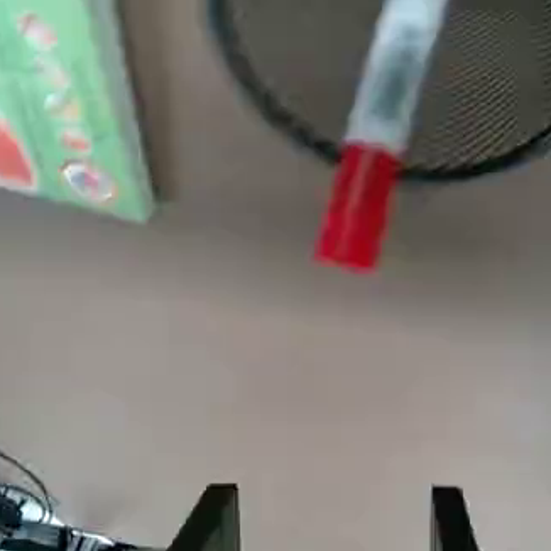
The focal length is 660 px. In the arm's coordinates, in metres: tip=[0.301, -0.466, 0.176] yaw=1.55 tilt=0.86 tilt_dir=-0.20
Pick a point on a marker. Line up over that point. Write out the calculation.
Marker: pixel (394, 68)
Spot straight below the gripper: (448, 61)
Offset right in the image ≈ -0.011 m
Offset up in the image ≈ 0.035 m
Image right, in the arm's axes = (cos(yaw), sin(yaw)) = (cos(1.55), sin(1.55)) = (0.021, 1.000)
Image up, in the arm's axes = (-sin(yaw), cos(yaw)) = (-1.000, 0.021)
Move = offset right × image right + offset up × image up = -0.011 × (0.021, 1.000) + 0.035 × (-1.000, 0.021) = (-0.035, -0.010) m
Goal = tip + move = (0.301, -0.466) + (-0.035, -0.010) = (0.266, -0.476) m
Distance to move = √((-0.035)² + (-0.010)²) = 0.036 m
Lined up to begin with (within 0.02 m)? 0.036 ≥ 0.02, so no
